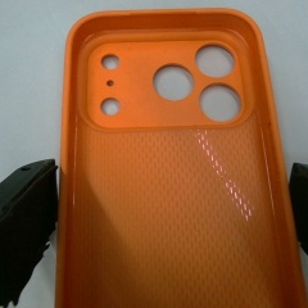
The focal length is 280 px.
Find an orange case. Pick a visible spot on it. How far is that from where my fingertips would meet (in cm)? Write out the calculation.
Where the fingertips would meet: at (165, 170), depth ≈ 11.2 cm
Orange case: at (170, 159), depth ≈ 9.3 cm
Forward = object depth - fingertip depth = 9.3 - 11.2 = -1.9 cm
Right of the fingertips ≈ 0.0 cm
Down from the fingertips ≈ -0.5 cm
Straight-line distance = √(forward² + right² + down²) = √((-1.9)² + 0.0² + (-0.5)²) = 2.0 cm
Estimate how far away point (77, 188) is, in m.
0.090
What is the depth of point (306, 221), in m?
0.078
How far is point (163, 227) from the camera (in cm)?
8.6
